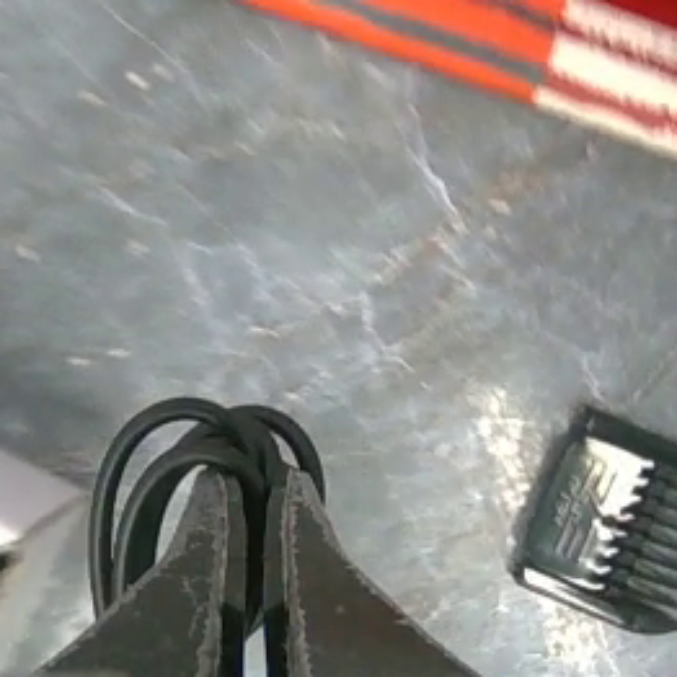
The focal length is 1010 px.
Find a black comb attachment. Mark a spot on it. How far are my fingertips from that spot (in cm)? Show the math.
Where the fingertips would meet: pixel (261, 495), depth ≈ 14.9 cm
Black comb attachment: pixel (631, 507), depth ≈ 25.8 cm
Ahead = object depth - fingertip depth = 25.8 - 14.9 = 10.9 cm
Right of the fingertips ≈ 9.3 cm
Down from the fingertips ≈ 1.9 cm
Distance = √(ahead² + right² + down²) = √(10.9² + 9.3² + 1.9²) = 14.5 cm
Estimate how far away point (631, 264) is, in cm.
26.4
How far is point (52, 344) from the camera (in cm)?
27.7
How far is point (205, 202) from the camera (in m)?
0.27
